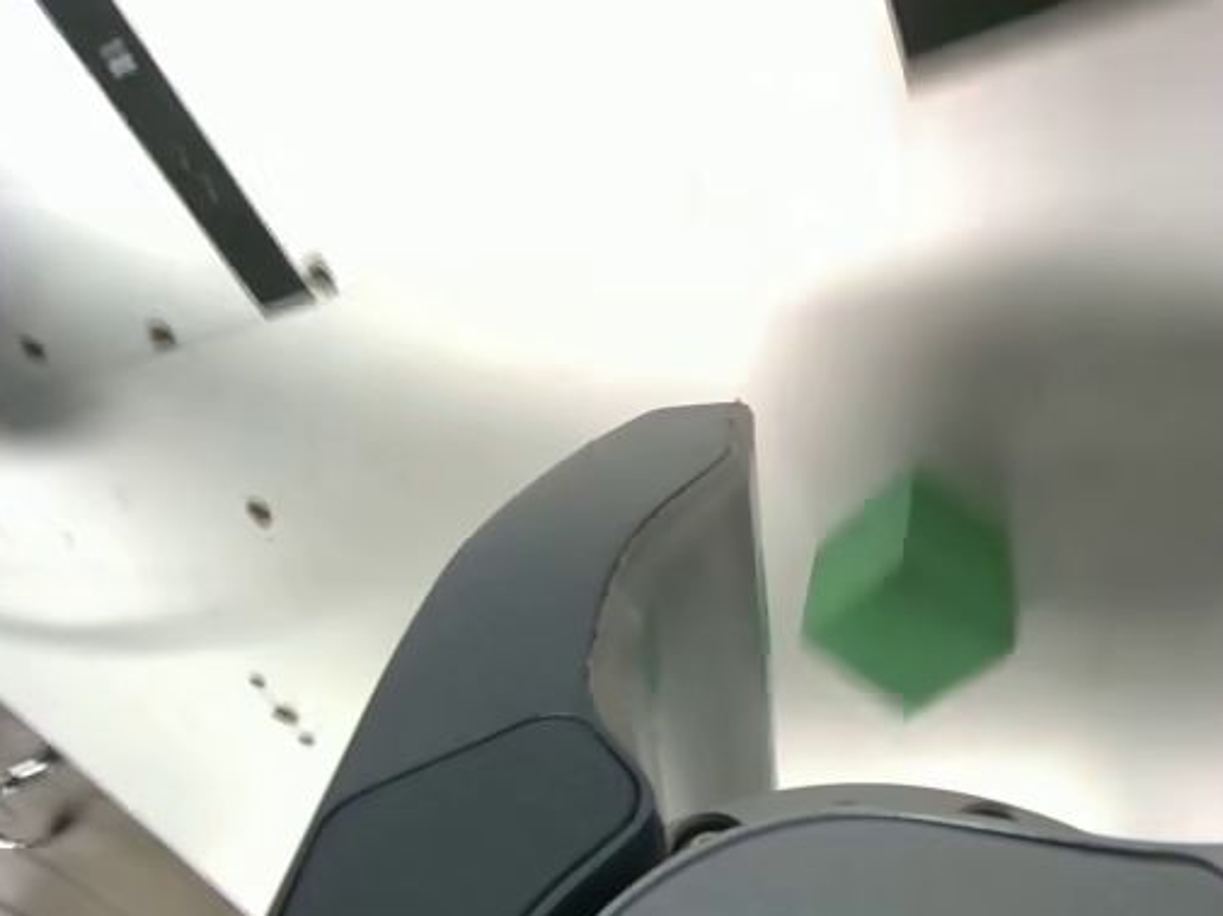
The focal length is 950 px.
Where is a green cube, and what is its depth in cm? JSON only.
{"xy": [911, 594], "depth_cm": 23.5}
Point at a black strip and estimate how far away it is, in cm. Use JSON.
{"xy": [170, 122], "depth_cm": 23.7}
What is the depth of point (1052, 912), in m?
0.05
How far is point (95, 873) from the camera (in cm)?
228.2
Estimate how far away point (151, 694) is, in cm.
40.9
